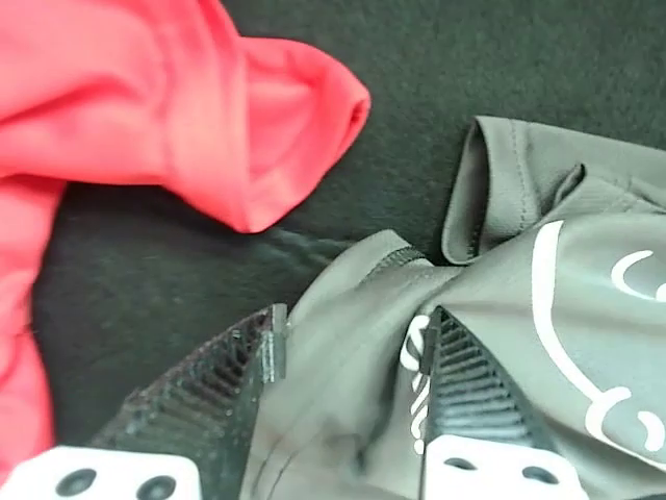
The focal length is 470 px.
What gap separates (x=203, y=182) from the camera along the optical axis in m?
0.16

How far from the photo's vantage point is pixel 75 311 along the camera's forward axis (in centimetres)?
18.4

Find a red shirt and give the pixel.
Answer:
[157,104]

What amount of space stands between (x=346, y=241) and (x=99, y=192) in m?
0.09

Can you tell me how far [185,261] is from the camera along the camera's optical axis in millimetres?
177

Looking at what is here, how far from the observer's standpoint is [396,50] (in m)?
0.16

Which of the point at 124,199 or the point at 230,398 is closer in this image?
the point at 230,398

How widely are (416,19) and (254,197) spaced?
0.270 feet

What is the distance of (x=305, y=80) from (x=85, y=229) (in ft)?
0.33

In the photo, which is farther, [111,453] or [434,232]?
[434,232]

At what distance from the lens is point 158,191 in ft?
0.58

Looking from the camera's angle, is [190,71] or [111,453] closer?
[111,453]

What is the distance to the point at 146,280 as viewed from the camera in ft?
0.59

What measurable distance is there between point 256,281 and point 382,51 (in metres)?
0.09

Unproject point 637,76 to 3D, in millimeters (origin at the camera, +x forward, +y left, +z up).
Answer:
(159, -106, 56)

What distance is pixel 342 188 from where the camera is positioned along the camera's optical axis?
6.68 inches

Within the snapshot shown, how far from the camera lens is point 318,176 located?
164 mm

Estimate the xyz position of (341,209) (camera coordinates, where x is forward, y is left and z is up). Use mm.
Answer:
(171, -7, 12)
